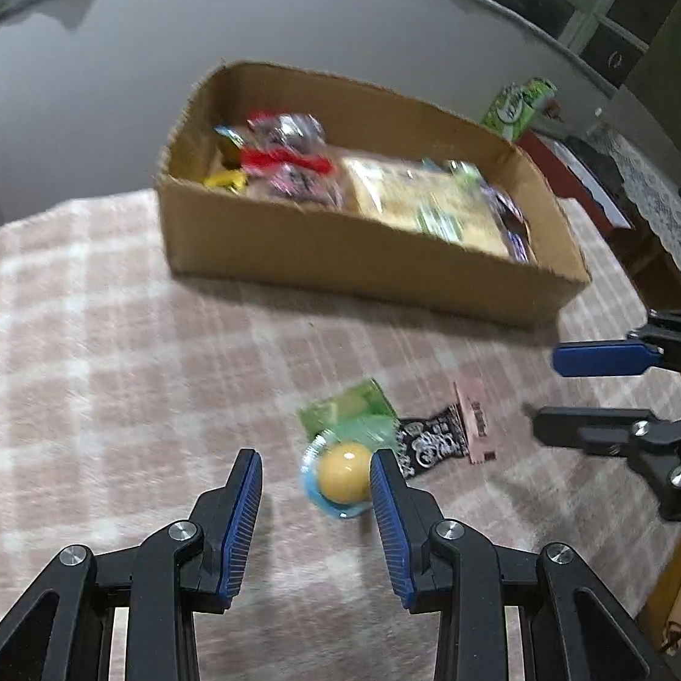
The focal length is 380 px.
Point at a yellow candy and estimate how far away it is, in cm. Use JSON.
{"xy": [341, 470], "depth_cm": 15.0}
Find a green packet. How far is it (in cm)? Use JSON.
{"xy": [361, 399], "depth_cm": 18.1}
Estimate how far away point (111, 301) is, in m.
0.17
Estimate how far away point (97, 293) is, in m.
0.17
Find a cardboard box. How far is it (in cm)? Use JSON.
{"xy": [216, 232], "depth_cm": 15.7}
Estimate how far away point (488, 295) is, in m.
0.20
